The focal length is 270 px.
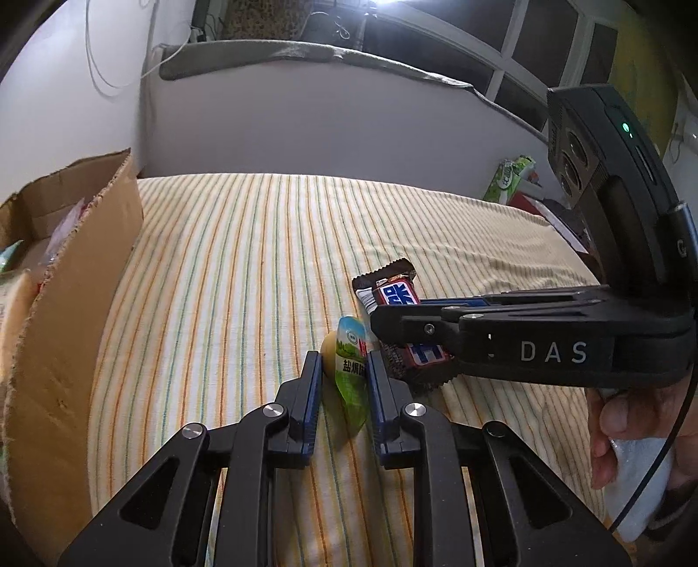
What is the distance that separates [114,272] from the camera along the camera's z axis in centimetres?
12.1

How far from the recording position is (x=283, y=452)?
0.064 metres

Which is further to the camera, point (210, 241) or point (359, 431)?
point (210, 241)

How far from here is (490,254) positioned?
0.243 metres

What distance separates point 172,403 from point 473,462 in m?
0.120

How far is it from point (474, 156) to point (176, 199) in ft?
2.755

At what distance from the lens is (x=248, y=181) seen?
238 mm

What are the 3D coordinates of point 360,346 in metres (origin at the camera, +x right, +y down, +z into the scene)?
(0.007, 0.025, 0.118)

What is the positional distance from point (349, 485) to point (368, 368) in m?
0.052

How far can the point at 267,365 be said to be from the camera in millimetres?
122

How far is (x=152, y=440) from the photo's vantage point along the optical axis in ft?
0.262

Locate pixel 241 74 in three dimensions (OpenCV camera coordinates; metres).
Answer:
(-0.232, -0.487, 0.426)

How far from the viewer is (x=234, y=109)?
0.487m

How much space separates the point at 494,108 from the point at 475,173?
0.242 meters

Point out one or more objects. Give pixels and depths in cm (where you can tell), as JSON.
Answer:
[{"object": "small green-labelled snack pouch", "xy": [351, 371], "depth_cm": 10.9}, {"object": "green packet", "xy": [511, 179], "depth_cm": 71.3}, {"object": "striped cloth", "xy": [240, 262], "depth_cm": 16.4}, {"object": "open cardboard box", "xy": [74, 305]}, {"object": "grey headboard-like panel", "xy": [306, 131], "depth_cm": 57.5}]

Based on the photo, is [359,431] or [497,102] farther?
[497,102]

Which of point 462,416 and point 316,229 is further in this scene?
point 316,229

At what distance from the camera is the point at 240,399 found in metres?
0.107
